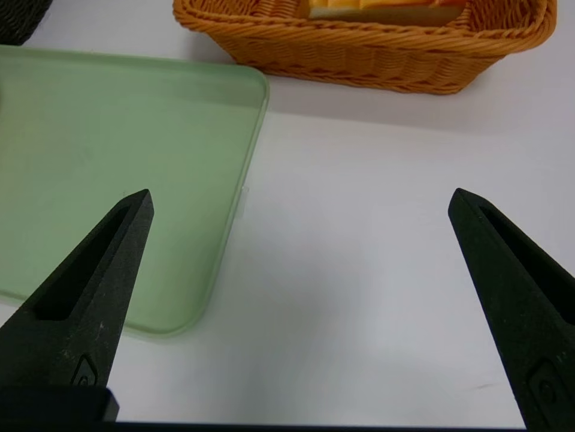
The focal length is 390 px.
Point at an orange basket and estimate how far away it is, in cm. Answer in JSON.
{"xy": [371, 54], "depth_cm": 32.3}
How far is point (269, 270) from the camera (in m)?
0.308
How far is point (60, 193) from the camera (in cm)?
36.2
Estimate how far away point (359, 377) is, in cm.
26.6
